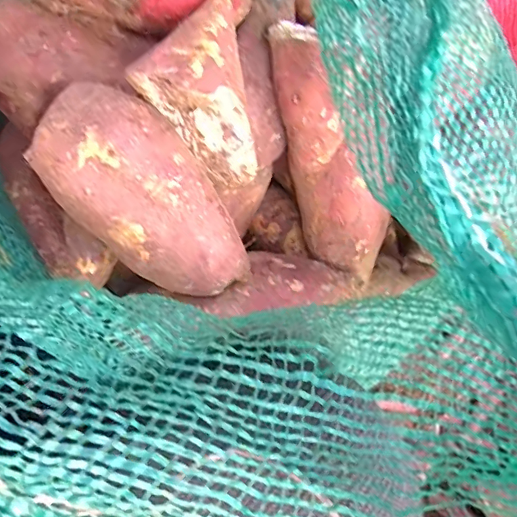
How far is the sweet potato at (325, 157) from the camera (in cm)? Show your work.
Opposite edges: (269, 28), (369, 278)
Actual size: about 14.3 cm
Size in pixels = sqrt((369 - 269)^2 + (278 - 28)^2) = 269 px
Focal length: about 480 px
Distance = focal length * actual size / size in pixels = 480 * 14.3 / 269 = 25.5 cm
